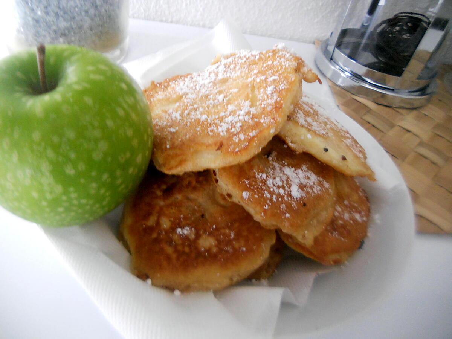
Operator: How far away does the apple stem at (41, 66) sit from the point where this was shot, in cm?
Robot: 17 centimetres
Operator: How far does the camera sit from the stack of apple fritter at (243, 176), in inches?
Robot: 8 inches
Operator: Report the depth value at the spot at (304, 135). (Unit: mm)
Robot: 202 millimetres
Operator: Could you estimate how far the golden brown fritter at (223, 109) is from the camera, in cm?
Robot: 21 centimetres
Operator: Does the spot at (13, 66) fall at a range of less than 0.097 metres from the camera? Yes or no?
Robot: no
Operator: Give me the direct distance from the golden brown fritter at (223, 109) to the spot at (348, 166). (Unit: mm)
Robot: 70 millimetres
